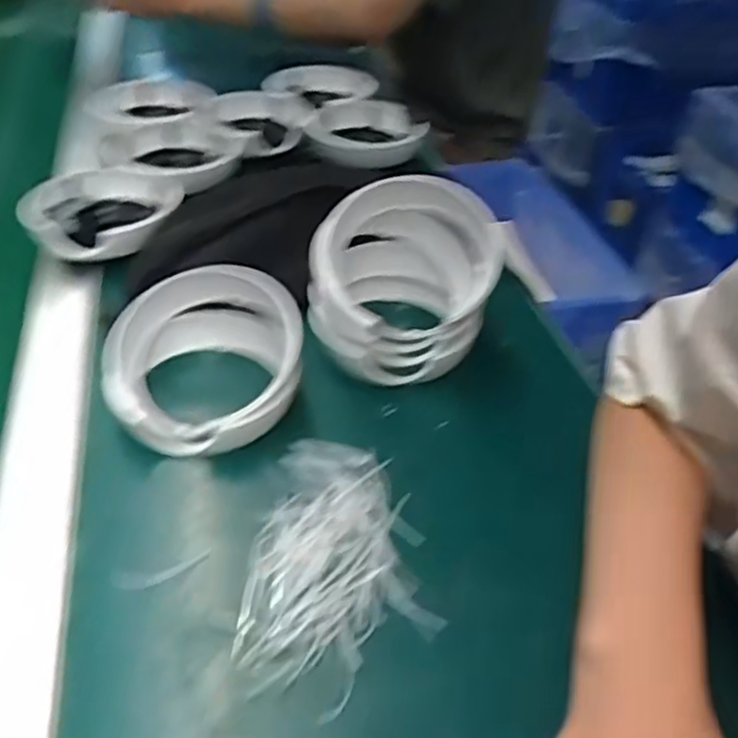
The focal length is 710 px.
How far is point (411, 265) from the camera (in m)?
0.457
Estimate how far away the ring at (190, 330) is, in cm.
45.7
